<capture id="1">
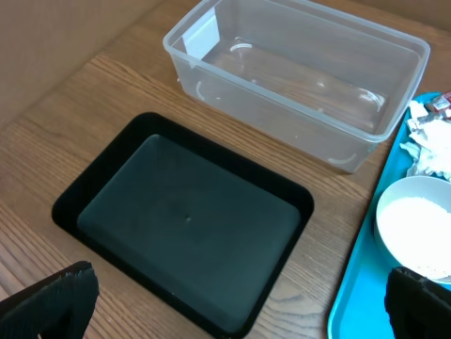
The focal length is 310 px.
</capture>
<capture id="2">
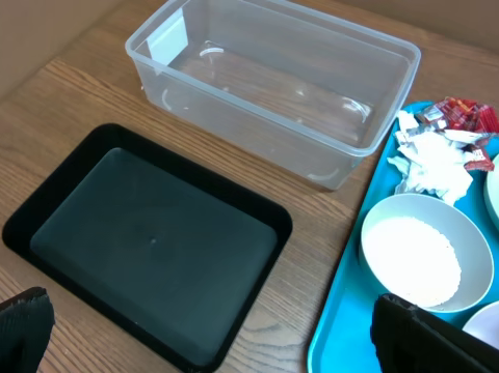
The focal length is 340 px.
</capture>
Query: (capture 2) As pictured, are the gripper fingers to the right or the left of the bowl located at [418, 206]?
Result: left
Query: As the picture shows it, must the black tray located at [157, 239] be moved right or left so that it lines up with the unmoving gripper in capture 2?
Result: right
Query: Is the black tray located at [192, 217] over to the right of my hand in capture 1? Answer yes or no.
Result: no
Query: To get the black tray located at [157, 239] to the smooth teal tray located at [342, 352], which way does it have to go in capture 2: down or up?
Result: down
